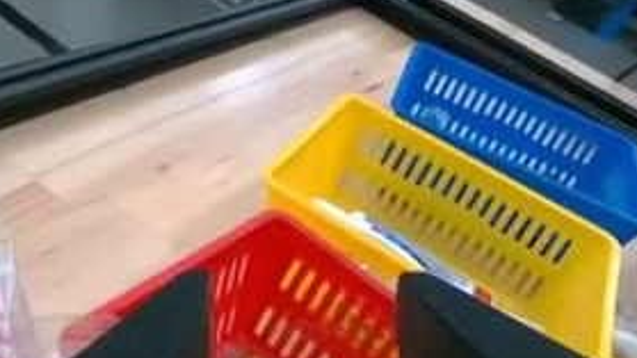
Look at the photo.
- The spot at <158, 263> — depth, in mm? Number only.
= 320
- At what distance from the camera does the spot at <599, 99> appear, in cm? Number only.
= 65.8
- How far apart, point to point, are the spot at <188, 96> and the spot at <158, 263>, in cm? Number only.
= 15.0
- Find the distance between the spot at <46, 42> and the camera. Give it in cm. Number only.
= 204.5
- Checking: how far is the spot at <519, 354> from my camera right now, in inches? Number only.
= 3.1
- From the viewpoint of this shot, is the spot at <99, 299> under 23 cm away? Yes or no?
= no
